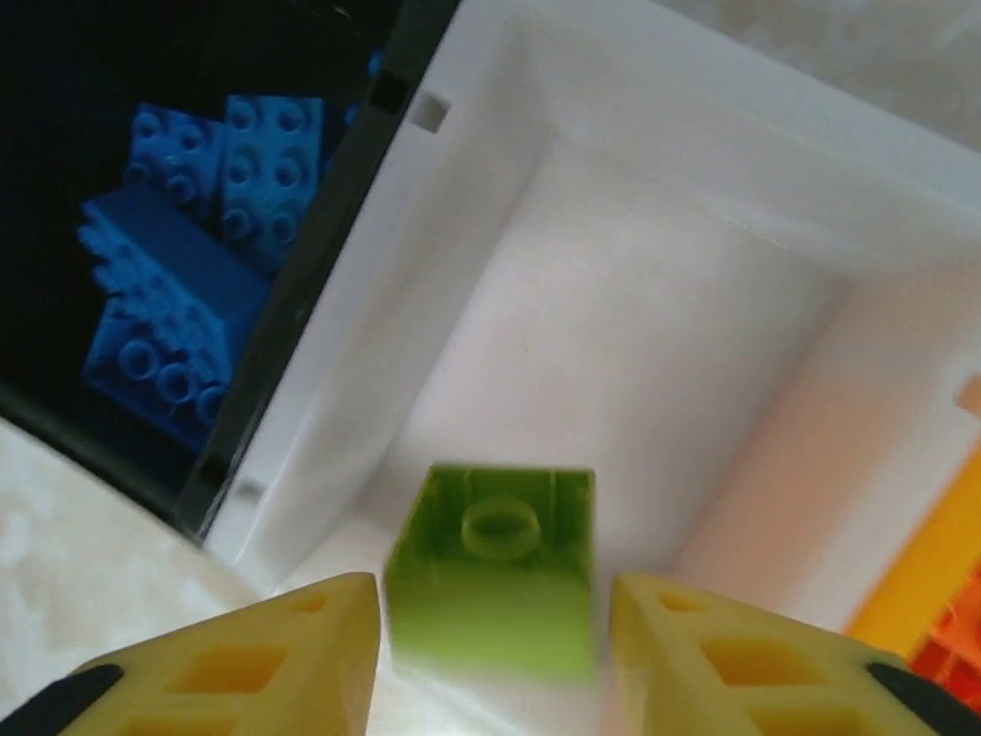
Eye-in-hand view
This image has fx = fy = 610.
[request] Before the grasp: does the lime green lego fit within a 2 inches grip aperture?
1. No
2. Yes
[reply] 2
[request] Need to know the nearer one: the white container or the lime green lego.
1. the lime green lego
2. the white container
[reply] 1
